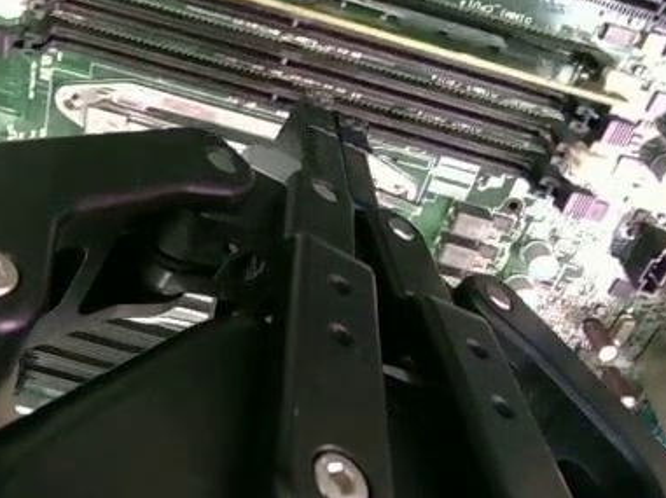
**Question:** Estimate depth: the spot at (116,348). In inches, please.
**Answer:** 8.9 inches from the camera.

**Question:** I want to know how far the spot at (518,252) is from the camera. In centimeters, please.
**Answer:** It's about 20.7 centimeters away.

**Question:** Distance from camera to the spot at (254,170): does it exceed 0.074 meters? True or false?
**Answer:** True

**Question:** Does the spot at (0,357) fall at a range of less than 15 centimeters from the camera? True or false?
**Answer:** True

